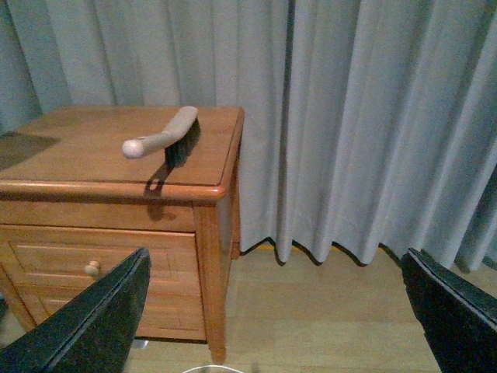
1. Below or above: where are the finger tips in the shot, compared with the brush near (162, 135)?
below
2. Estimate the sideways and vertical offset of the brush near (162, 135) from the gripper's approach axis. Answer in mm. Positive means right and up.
(-128, -80)
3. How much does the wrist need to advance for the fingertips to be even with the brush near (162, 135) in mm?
333
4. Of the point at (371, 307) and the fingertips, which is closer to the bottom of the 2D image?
the point at (371, 307)
